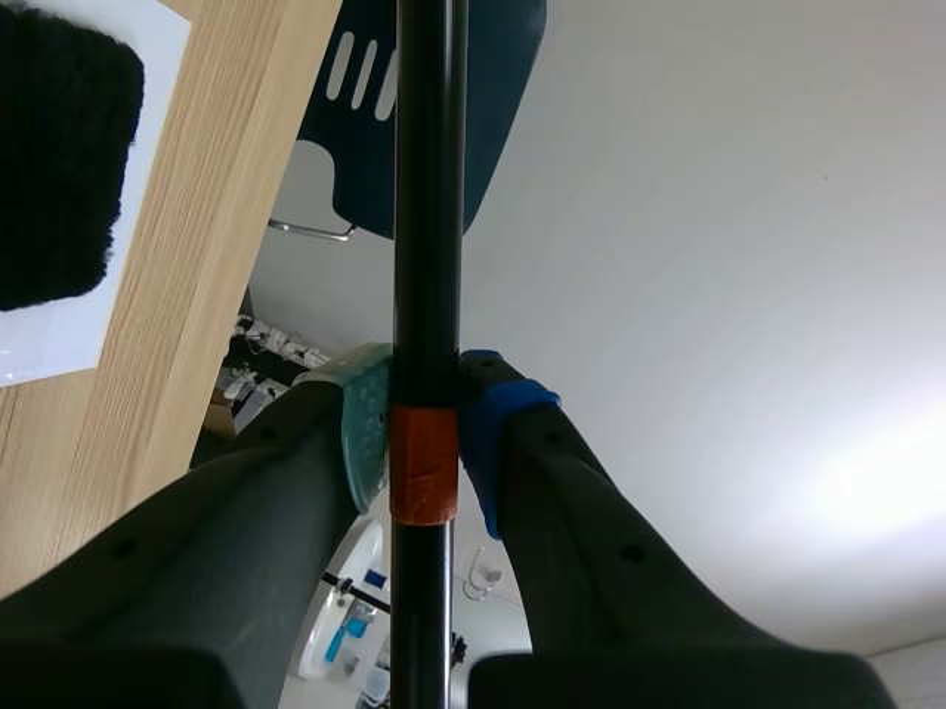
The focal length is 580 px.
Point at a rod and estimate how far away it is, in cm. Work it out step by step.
Location: (426, 222)
Edge pixels: (393, 353), (456, 355)
Size in pixels = √((456 − 393)² + (355 − 353)²) = 63 px
Actual size ≈ 1.2 cm
Depth = focal length × actual size ÷ size in pixels = 580 × 1.2 ÷ 63 = 11.0 cm
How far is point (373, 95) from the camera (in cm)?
91.9
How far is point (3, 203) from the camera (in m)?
0.172
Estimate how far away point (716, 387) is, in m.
1.432
